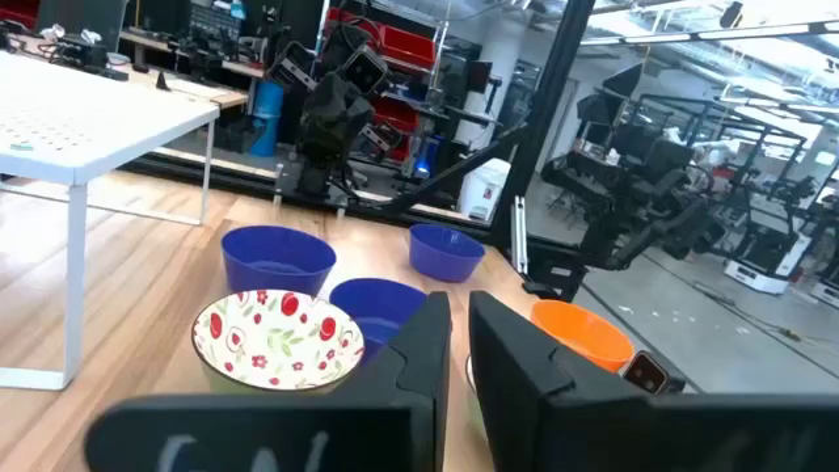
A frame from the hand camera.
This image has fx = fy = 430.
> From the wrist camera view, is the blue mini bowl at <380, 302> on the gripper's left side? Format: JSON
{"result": true}
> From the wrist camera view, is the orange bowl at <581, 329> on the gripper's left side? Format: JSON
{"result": false}
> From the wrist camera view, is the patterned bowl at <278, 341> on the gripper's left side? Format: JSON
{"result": true}
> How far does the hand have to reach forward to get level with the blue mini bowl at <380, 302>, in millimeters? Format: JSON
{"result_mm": 307}
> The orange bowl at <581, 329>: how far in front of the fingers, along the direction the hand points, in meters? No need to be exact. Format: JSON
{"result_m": 0.32}
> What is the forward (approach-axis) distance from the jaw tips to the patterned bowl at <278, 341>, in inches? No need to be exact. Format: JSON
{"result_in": 8}
